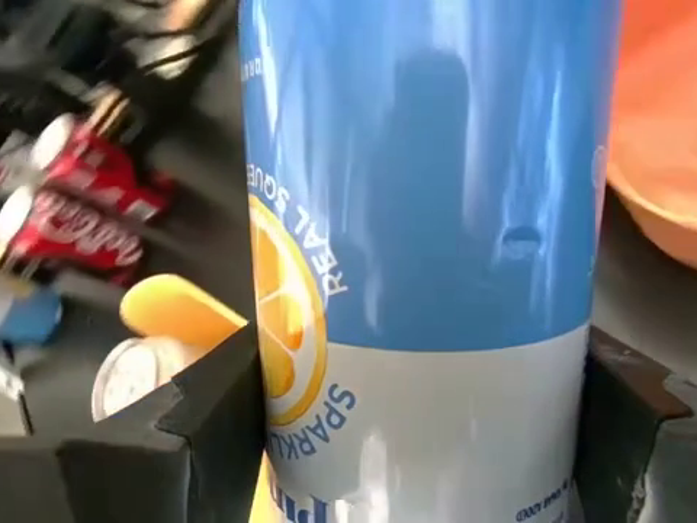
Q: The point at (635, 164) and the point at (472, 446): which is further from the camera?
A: point at (635, 164)
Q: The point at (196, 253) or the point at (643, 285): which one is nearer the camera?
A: point at (643, 285)
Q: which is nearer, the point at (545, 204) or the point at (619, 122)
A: point at (545, 204)
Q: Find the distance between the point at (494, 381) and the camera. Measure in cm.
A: 6.7
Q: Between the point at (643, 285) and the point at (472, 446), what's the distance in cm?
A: 27.2
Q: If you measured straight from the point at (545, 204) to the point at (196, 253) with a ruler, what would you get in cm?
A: 44.3
